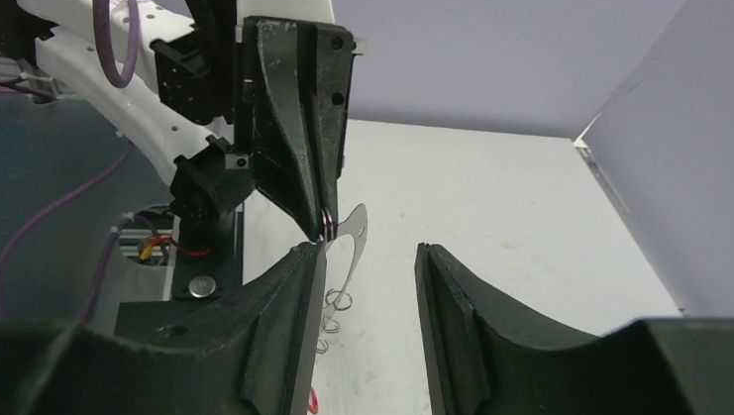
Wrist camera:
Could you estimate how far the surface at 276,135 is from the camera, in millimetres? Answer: 242 millimetres
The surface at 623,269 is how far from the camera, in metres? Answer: 0.738 metres
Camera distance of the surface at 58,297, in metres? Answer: 0.487 metres
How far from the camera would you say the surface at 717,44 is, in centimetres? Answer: 68.3 centimetres
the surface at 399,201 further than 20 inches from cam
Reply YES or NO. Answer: YES
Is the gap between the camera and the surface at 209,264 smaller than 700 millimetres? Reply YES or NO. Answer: YES
